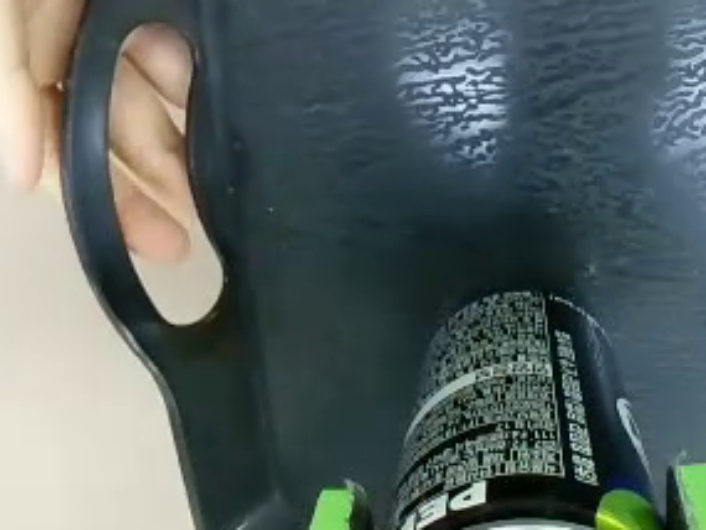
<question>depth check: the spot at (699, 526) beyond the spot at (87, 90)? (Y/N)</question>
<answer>N</answer>
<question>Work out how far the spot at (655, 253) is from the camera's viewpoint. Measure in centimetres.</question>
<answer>24.2</answer>
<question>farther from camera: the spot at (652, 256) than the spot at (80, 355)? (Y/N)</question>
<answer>N</answer>
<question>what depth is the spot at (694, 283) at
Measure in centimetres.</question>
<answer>24.2</answer>
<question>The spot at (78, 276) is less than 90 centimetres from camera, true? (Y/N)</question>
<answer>Y</answer>
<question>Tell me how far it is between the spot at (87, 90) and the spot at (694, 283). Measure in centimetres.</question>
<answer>17.4</answer>
